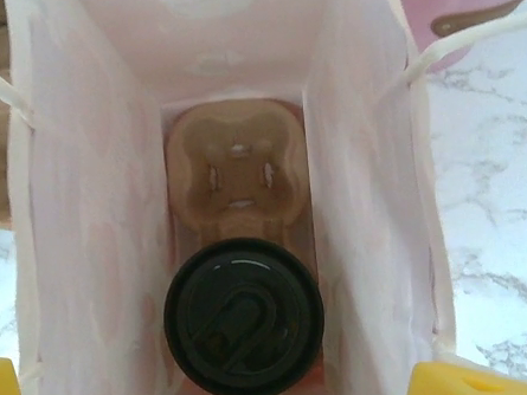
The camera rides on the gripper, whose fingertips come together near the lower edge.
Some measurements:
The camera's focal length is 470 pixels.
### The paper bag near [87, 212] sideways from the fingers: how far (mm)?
left by 51 mm

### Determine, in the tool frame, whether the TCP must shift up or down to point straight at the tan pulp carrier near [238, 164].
down

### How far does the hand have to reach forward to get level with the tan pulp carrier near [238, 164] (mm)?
297 mm

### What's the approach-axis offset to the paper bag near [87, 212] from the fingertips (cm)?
9.8 cm

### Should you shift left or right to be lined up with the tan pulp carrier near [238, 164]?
right

